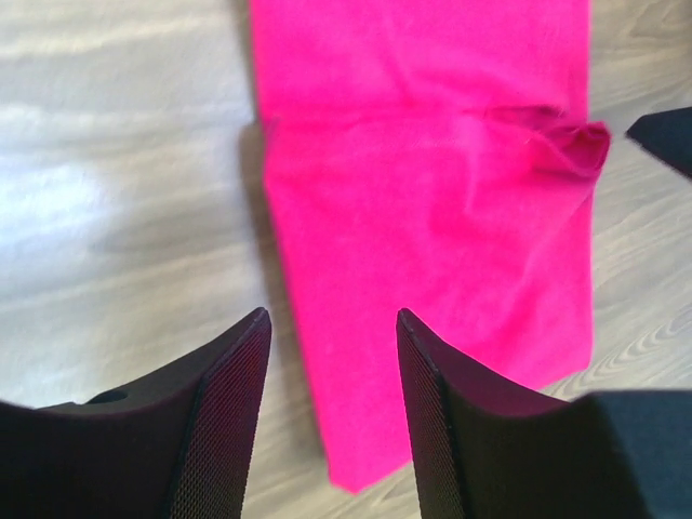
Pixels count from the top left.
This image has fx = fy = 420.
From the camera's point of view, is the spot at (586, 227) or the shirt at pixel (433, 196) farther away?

the spot at (586, 227)

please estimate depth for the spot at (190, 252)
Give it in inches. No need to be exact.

8 in

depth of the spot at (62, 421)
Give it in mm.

42 mm

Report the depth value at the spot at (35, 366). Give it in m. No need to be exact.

0.19 m

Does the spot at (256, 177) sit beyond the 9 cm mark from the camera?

yes

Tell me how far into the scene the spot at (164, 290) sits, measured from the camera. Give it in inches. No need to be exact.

8 in

